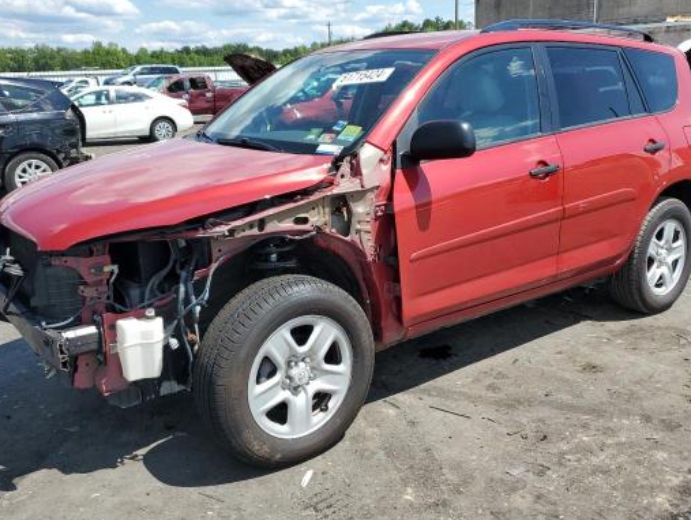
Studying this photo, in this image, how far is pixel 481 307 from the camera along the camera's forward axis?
3931mm

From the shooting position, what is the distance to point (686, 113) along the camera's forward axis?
4.94 meters

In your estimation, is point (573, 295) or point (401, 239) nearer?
point (401, 239)

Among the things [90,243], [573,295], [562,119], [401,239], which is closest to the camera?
[90,243]

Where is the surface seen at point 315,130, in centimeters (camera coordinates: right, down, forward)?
(-15, -65, 365)

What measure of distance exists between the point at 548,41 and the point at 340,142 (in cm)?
159

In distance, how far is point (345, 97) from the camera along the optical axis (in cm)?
374

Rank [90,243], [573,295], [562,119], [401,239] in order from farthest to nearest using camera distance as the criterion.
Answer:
[573,295] > [562,119] > [401,239] > [90,243]

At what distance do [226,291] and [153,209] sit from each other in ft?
1.99

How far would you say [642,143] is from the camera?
4512mm

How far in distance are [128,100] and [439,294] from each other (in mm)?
15758

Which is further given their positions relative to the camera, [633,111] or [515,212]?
[633,111]

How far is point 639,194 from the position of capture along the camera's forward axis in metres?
4.55

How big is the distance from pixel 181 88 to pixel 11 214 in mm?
22030

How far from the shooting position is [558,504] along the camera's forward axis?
2.91m

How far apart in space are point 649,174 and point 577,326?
1098 millimetres

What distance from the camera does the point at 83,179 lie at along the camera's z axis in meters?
3.51

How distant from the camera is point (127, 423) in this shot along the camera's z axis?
372 cm

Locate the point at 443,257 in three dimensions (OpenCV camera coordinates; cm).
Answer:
(48, -1, 359)

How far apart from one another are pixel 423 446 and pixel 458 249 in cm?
98

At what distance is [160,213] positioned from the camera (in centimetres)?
290

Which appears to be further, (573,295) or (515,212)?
(573,295)

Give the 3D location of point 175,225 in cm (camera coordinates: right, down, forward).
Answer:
(-68, -14, 293)
